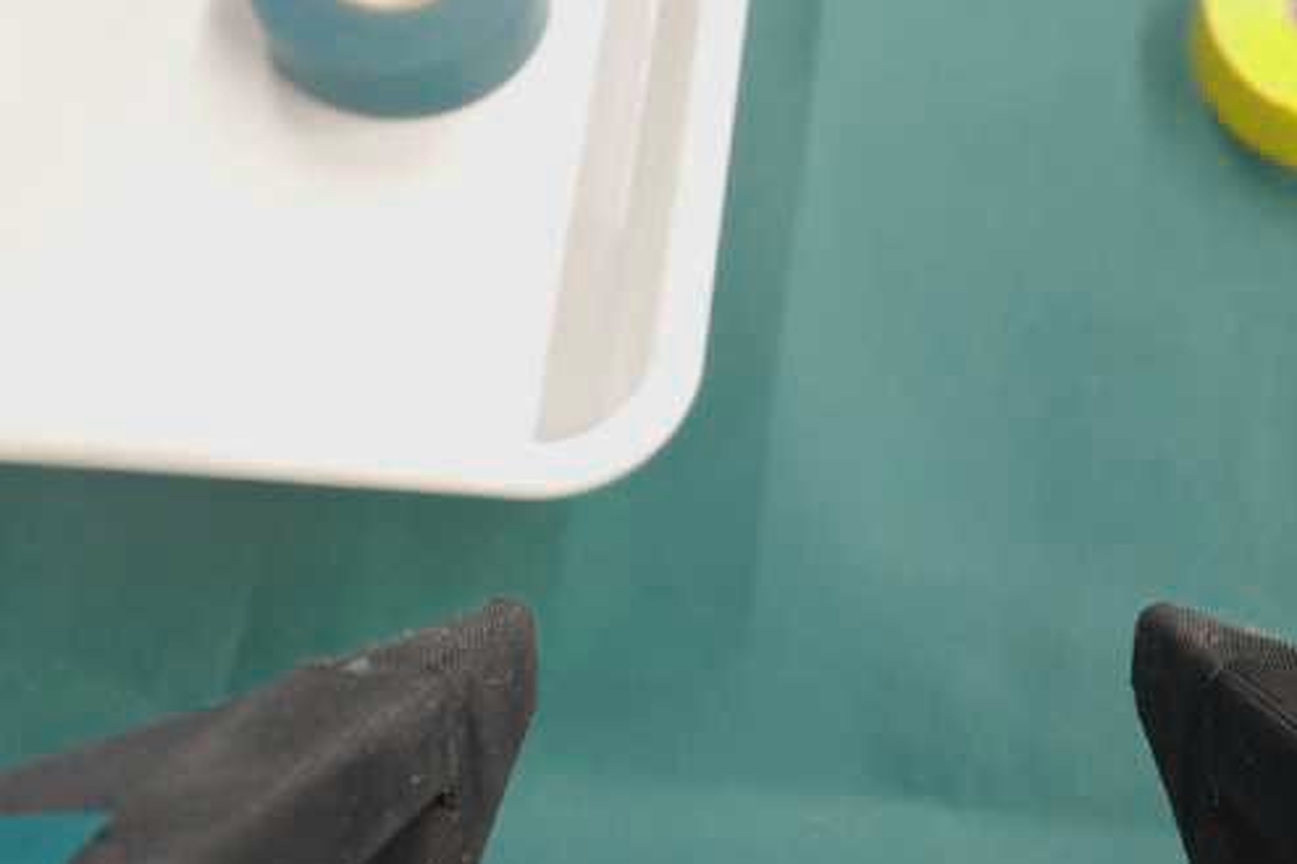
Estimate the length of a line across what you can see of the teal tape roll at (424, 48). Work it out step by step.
Actual size ≈ 6.2 cm
Edges: (269, 36), (539, 36)
Size in pixels = 539 - 269 = 270 px
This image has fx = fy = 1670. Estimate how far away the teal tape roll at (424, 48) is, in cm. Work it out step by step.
Distance from the camera = focal length · actual size / size in pixels = 1670 · 6.2 / 270 = 38.3 cm
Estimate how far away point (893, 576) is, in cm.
35.7
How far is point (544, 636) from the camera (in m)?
0.352
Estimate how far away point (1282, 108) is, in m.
0.382
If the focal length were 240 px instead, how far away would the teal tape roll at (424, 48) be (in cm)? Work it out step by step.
Distance from the camera = focal length · actual size / size in pixels = 240 · 6.2 / 270 = 5.5 cm
